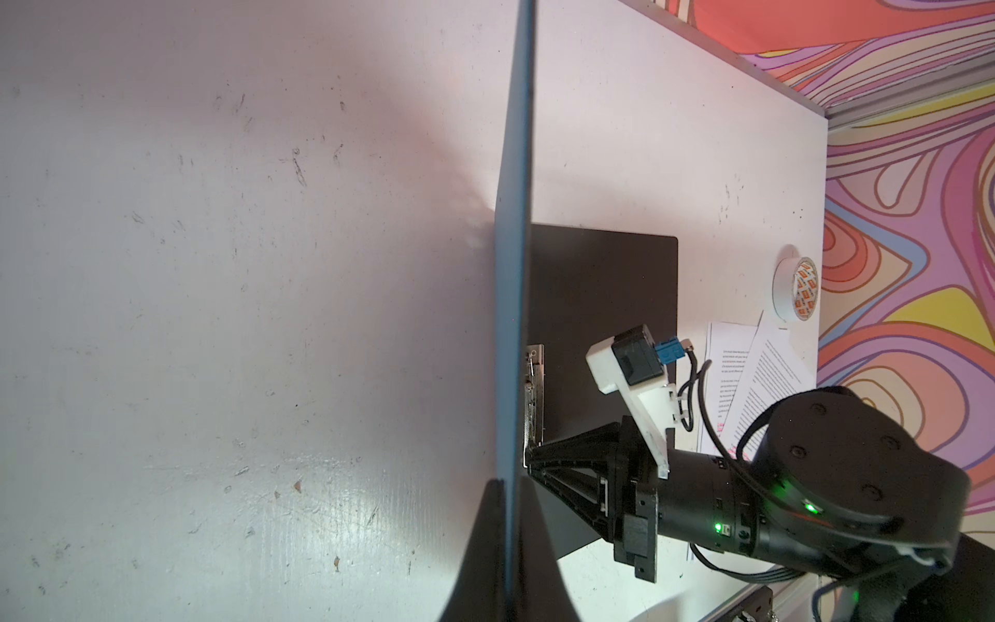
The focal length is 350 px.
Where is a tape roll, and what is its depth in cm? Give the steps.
Pixel: (796, 275)
Endpoints: (796, 257), (796, 320)
Size in the image = 320 − 257 = 63 px
True size ≈ 9.0 cm
Depth = focal length × true size / size in the image = 350 × 9.0 / 63 = 50.0 cm
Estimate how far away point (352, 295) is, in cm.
24.7
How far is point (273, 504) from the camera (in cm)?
22.8
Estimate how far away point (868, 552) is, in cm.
18.4
